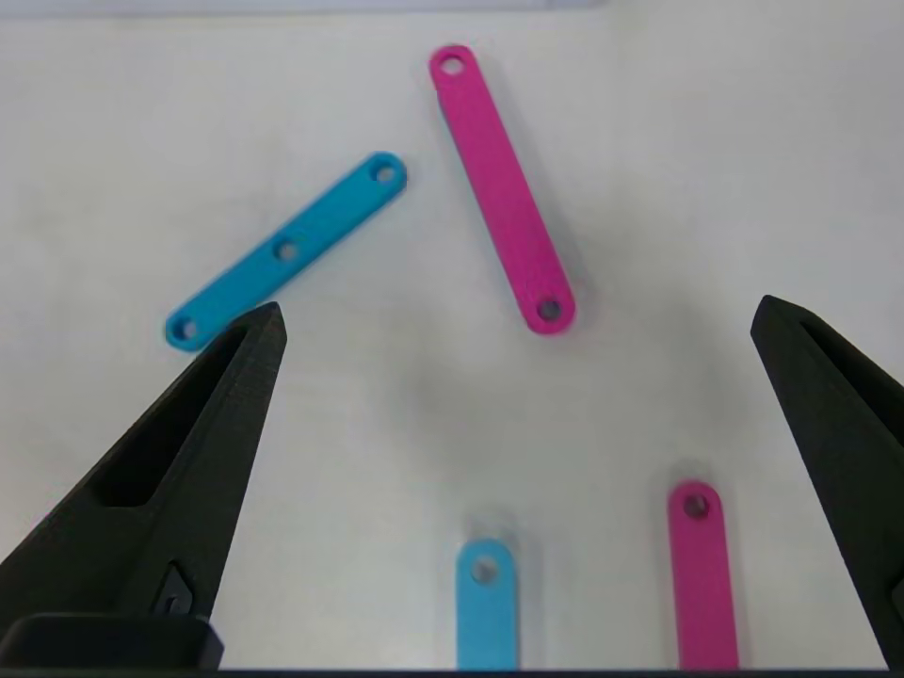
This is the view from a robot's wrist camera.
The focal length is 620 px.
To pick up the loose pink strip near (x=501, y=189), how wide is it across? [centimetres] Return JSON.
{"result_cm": 2.1}

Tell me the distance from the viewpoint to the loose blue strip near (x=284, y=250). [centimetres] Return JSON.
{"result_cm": 25.0}

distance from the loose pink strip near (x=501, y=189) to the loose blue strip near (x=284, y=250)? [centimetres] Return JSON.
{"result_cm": 9.1}

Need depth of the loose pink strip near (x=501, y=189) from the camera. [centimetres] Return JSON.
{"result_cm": 23.7}

